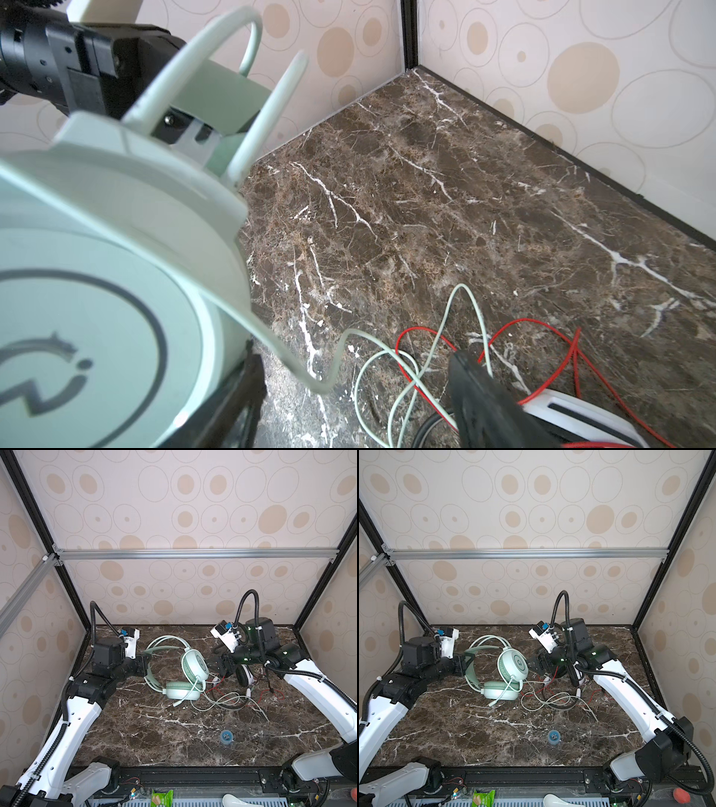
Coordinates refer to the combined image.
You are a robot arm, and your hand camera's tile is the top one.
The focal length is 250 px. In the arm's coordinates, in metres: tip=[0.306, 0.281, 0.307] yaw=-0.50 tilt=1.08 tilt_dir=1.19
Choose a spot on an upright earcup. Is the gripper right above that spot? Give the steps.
Upright earcup: pixel (97, 290)
Going straight down, the gripper lands at: (402, 391)
Offset right in the image ~ -0.051 m
Offset up in the image ~ 0.010 m
Image right, in the arm's axes = (cos(yaw), sin(yaw)) = (cos(-0.50), sin(-0.50)) = (0.878, -0.479)
Image up, in the arm's axes = (-sin(yaw), cos(yaw)) = (0.479, 0.878)
Move = offset right * image right + offset up * image up = -0.051 * (0.878, -0.479) + 0.010 * (0.479, 0.878) = (-0.040, 0.033) m
Target = tip + move = (0.306, 0.281) + (-0.040, 0.033) = (0.266, 0.314) m
Length of the move = sqrt((-0.040)**2 + 0.033**2) = 0.052 m
Lined up (within 0.02 m)? 0.052 >= 0.02, so no
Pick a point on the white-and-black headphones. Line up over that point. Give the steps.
White-and-black headphones: pixel (573, 419)
Going straight down, the gripper lands at: (402, 391)
Offset right in the image ~ 0.153 m
Offset up in the image ~ -0.024 m
Image right, in the arm's axes = (cos(yaw), sin(yaw)) = (cos(-0.50), sin(-0.50)) = (0.878, -0.479)
Image up, in the arm's axes = (-sin(yaw), cos(yaw)) = (0.479, 0.878)
Move = offset right * image right + offset up * image up = 0.153 * (0.878, -0.479) + (-0.024) * (0.479, 0.878) = (0.123, -0.094) m
Target = tip + move = (0.306, 0.281) + (0.123, -0.094) = (0.429, 0.187) m
Length of the move = sqrt(0.123**2 + (-0.094)**2) = 0.155 m
Lined up before moving (within 0.02 m)? 0.155 >= 0.02, so no
